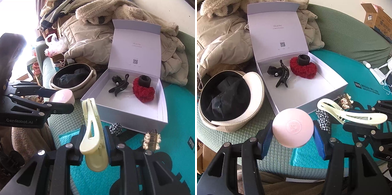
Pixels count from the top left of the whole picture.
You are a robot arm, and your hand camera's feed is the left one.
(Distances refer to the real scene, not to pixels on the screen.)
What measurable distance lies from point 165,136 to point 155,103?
125 mm

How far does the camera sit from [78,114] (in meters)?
0.274

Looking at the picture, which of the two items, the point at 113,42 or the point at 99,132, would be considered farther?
the point at 113,42

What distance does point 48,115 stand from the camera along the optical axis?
11.1cm

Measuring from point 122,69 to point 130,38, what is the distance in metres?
0.160

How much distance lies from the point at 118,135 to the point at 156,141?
9.8cm

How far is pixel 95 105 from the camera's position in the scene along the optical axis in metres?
0.140

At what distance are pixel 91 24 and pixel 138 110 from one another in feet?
1.549

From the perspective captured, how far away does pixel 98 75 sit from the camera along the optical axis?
17.86 inches

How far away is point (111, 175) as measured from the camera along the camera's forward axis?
0.140 m

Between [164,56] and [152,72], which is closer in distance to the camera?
[152,72]

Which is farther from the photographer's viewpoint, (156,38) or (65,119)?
(156,38)

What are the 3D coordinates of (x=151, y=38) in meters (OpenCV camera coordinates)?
(0.244, -0.271, 0.302)

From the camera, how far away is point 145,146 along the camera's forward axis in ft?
0.513

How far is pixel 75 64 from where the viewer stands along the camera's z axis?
44.0 centimetres

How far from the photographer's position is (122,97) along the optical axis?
12.38 inches

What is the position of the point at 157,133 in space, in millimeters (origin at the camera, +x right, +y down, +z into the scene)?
(155, 88, 185)

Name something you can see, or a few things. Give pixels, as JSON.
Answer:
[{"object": "cream clip", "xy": [93, 135]}]
